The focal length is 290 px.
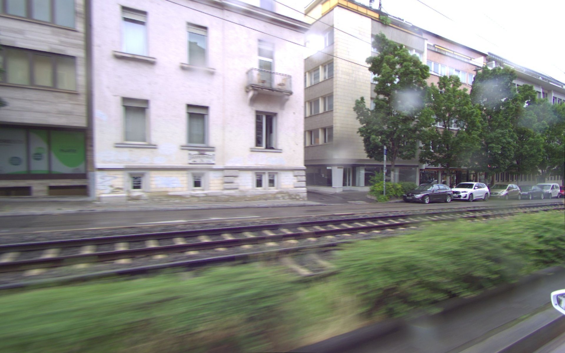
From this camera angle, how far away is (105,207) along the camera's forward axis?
12.6m

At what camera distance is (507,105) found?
99.5ft

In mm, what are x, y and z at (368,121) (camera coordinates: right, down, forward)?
(6759, -4392, 23402)

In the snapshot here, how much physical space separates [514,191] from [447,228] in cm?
3300

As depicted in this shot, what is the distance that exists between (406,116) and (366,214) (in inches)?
514

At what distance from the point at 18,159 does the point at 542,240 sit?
2138cm

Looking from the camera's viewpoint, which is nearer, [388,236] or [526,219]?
[526,219]

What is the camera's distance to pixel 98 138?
1390cm

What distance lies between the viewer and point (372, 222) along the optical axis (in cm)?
1096

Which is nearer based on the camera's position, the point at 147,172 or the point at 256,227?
the point at 256,227

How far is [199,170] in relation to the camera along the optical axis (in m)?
16.5

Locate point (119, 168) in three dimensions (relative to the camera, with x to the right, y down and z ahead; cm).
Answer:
(-819, -48, 1441)

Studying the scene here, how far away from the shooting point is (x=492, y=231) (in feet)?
11.7

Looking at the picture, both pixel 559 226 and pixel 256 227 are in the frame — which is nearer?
pixel 559 226

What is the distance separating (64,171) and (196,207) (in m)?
8.74

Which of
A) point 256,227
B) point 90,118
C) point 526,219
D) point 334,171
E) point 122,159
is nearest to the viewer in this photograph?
point 526,219

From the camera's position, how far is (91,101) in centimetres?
1370

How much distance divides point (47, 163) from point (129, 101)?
20.3 ft

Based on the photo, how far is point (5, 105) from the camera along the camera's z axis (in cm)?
1411

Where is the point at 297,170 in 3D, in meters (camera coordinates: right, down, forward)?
(0.87, -0.56, 19.61)

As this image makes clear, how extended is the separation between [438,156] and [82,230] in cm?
2984

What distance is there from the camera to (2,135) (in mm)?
15119

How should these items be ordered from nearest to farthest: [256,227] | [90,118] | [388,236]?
[388,236] < [256,227] < [90,118]
